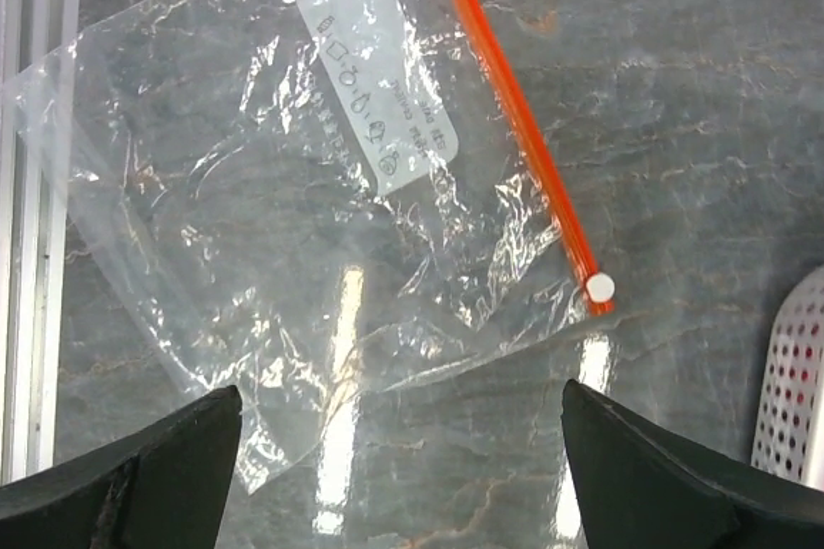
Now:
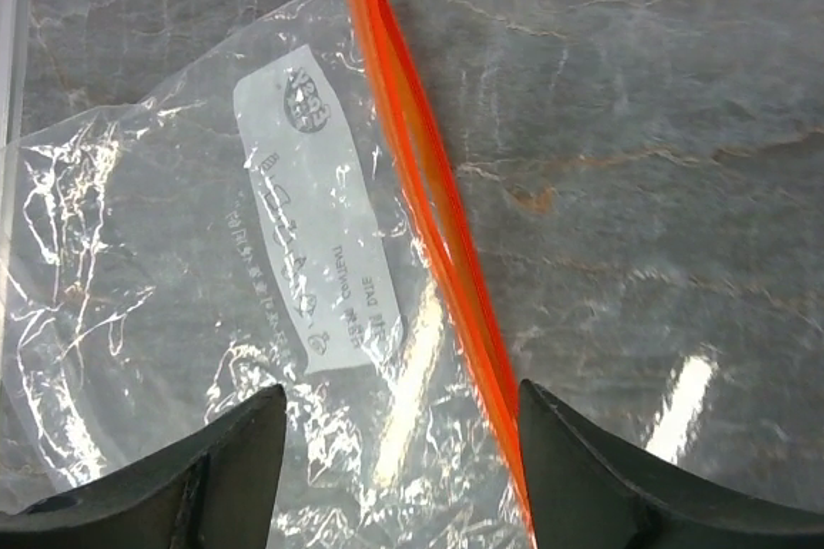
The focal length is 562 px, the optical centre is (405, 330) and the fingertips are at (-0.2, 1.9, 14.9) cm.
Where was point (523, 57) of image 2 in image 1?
out of view
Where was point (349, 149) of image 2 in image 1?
[395, 1]
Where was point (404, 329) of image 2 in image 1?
[459, 136]
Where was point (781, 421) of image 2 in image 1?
[740, 154]
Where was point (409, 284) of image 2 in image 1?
[458, 99]
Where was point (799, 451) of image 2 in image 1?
[754, 174]
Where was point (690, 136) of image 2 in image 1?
out of view
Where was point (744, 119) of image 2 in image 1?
out of view
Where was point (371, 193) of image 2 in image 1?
[418, 33]
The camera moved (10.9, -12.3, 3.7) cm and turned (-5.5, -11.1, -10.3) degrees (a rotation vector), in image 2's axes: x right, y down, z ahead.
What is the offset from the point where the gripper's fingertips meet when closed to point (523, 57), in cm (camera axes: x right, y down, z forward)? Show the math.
Same point in image 1: out of view, so can't triangulate
Depth ≈ 21.9 cm
Right of the camera = (x - centre x) · depth / focal length = (523 - 405) · 21.9 / 562 = 4.6 cm
Down from the camera = (y - centre y) · depth / focal length = (57 - 330) · 21.9 / 562 = -10.6 cm
Offset = (right, down, depth) - fingertips = (4.6, -10.6, 21.9) - (-0.2, 1.9, 14.9) = (4.8, -12.5, 7.0) cm
Between the fingers? no
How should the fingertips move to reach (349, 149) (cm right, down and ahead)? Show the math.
Same point in image 1: (395, 1)
Lens distortion: small
With the camera's turn undone = (395, 1) rotated by (5.5, 11.1, 10.3) degrees = (578, -72)
Shift in x = 578 - 349 = 229 px
Pixels from centre = 578 - 405 = 173 px
Depth = (focal length · move right - pixels from centre · move ahead) / shift = (562 · 10.9 - 173 · 3.7) / 229 = (6125.8 - 640.1) / 229 = 5485.7 / 229 = 24.0 cm
Right of the camera = (x - centre x) · depth / focal length = (349 - 405) · 24.0 / 562 = -2.4 cm
Down from the camera = (y - centre y) · depth / focal length = (149 - 330) · 24.0 / 562 = -7.7 cm
Offset = (right, down, depth) - fingertips = (-2.4, -7.7, 24.0) - (-0.2, 1.9, 14.9) = (-2.2, -9.6, 9.1) cm
Between the fingers? no
